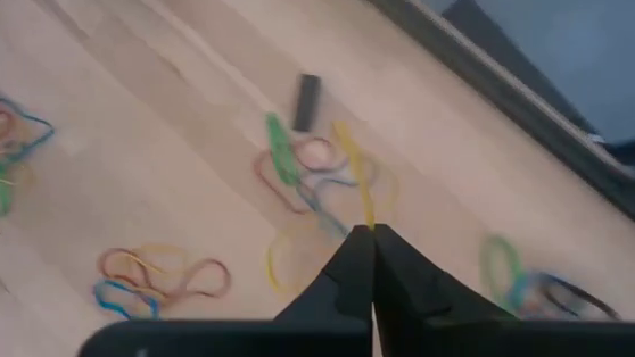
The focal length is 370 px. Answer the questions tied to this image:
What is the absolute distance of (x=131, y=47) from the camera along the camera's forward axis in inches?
15.76

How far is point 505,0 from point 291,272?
1.156ft

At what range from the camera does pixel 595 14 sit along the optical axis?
0.360 metres

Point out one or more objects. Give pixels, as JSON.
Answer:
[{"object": "yellow rubber band", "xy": [365, 192]}]

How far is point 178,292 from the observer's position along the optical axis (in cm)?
38.0

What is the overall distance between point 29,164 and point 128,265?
0.155 m

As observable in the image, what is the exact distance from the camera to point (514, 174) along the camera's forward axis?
14.04 inches

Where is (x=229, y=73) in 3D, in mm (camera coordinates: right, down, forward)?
(-92, -110, 389)

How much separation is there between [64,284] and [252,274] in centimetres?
19.9

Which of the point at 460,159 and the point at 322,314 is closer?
the point at 322,314

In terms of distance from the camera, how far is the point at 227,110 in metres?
0.387

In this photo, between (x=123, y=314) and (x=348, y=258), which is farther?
(x=123, y=314)

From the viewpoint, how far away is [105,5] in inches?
15.97

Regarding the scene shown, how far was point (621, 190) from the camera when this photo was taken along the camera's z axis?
334mm

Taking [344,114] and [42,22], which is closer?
[344,114]

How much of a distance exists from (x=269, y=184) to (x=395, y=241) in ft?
0.979

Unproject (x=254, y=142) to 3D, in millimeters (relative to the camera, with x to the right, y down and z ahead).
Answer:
(-64, -37, 383)

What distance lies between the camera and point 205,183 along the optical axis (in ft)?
1.262
